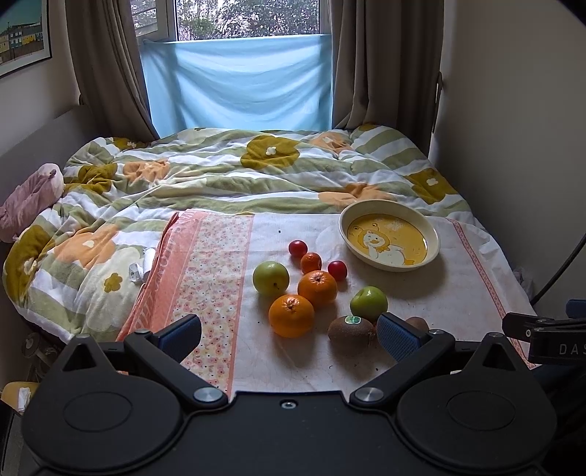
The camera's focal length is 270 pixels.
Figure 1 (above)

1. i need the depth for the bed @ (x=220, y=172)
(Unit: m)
1.079 m
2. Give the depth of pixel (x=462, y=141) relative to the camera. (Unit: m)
1.098 m
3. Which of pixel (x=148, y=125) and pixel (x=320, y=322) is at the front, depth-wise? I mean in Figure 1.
pixel (x=320, y=322)
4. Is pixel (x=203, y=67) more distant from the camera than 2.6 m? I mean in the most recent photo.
no
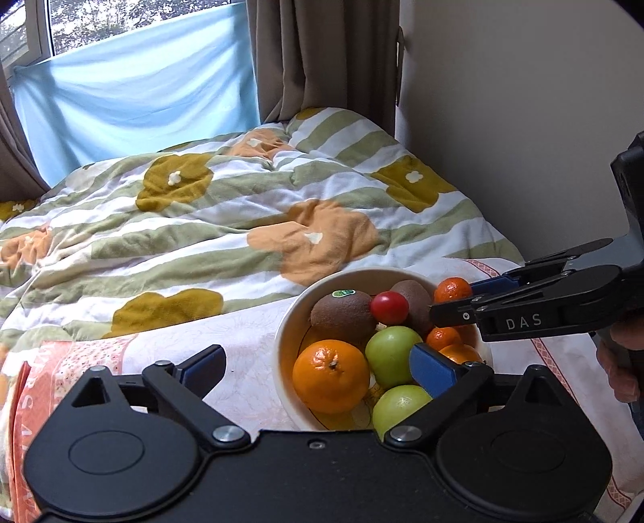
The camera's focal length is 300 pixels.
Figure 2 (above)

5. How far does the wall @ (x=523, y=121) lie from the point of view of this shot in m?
0.624 m
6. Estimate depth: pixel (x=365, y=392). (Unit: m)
0.228 m
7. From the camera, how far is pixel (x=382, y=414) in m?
0.205 m
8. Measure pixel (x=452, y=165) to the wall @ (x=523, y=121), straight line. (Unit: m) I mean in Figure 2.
0.384 m
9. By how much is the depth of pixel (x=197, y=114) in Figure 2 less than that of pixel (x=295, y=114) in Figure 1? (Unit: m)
0.402 m
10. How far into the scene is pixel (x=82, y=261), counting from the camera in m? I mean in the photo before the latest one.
0.693 m
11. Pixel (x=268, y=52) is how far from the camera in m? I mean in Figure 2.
0.864 m
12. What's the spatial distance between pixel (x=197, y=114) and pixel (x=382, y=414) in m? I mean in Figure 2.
1.390 m
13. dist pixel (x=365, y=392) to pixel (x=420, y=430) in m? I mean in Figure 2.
0.175 m
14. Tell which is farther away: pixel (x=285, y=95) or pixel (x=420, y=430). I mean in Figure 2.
pixel (x=285, y=95)
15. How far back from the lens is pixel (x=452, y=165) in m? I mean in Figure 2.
0.998 m
